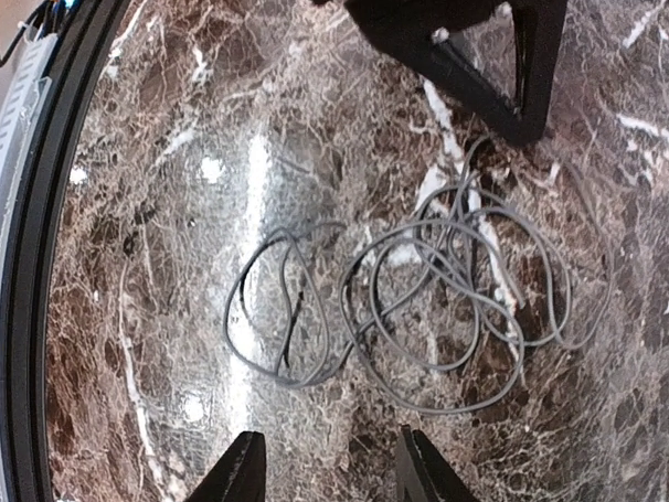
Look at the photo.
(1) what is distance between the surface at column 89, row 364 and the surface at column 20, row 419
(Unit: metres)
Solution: 0.085 m.
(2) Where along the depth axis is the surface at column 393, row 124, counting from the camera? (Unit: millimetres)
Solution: 156 mm.
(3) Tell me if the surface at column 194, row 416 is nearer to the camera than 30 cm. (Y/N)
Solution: Y.
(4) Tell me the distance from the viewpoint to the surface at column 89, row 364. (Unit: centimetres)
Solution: 16.1 cm.
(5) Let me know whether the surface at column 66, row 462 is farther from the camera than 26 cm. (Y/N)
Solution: N.
